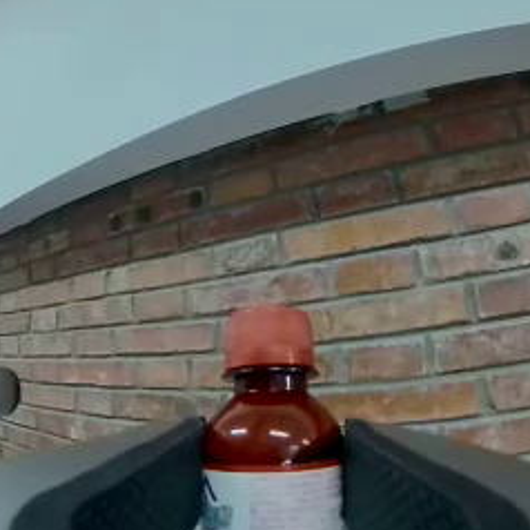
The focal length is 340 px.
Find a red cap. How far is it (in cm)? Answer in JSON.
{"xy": [270, 335], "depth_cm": 10.3}
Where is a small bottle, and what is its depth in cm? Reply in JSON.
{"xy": [275, 511], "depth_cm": 8.3}
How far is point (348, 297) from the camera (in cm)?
45.0
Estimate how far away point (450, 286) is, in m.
0.402
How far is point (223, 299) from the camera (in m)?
0.518
